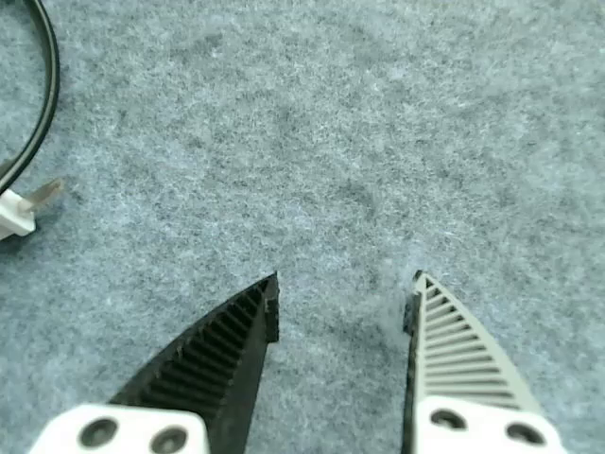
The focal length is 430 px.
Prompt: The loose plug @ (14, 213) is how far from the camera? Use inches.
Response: About 5.0 inches from the camera.

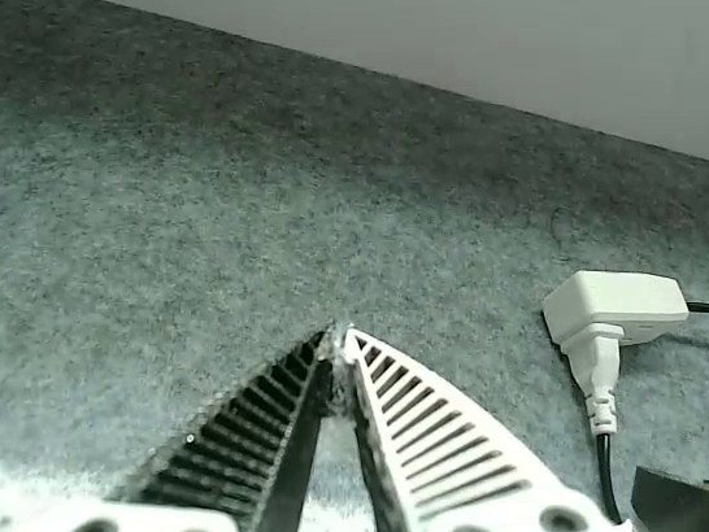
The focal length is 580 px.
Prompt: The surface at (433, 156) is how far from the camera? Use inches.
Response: About 11.3 inches from the camera.

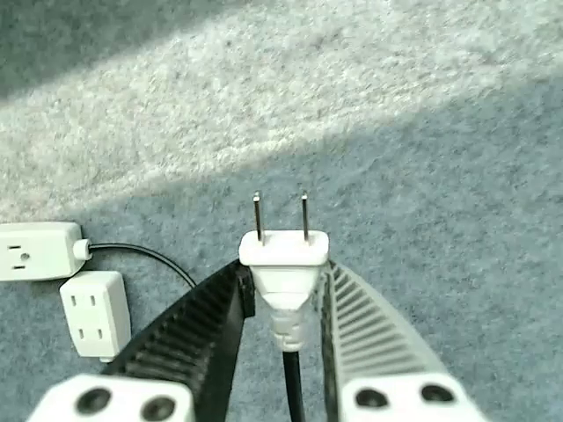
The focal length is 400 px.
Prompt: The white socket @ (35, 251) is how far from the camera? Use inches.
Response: About 8.8 inches from the camera.

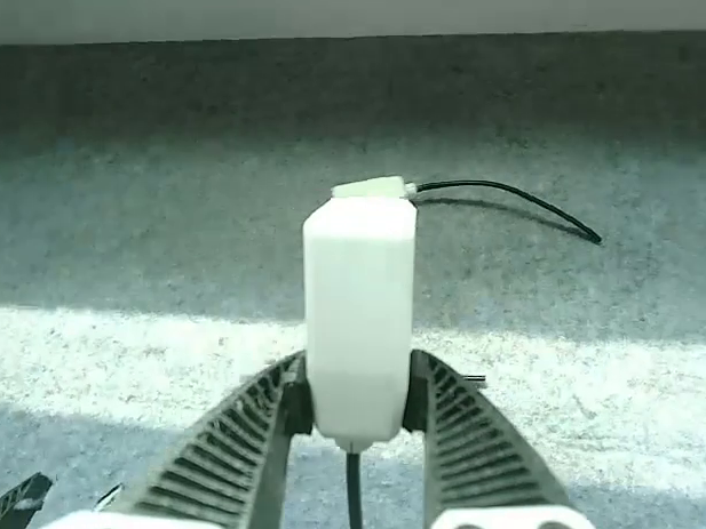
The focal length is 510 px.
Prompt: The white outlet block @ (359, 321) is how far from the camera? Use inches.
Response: About 4.2 inches from the camera.

